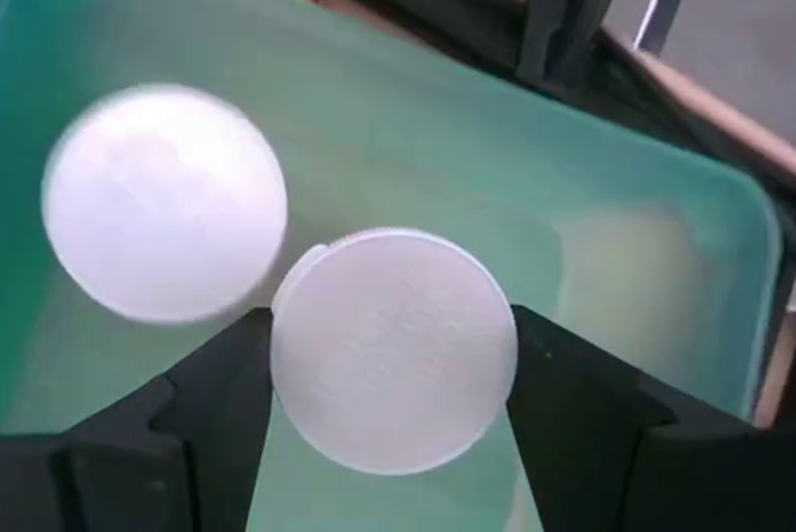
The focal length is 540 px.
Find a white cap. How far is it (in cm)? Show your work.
Pixel: (165, 184)
Edge pixels: (44, 204), (285, 204)
Size in pixels = 285 - 44 = 241 px
Physical size ~ 4.7 cm
Distance = focal length * physical size / size in pixels = 540 * 4.7 / 241 = 10.5 cm
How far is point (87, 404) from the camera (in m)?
0.159
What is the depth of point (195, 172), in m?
0.108
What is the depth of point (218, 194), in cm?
10.9
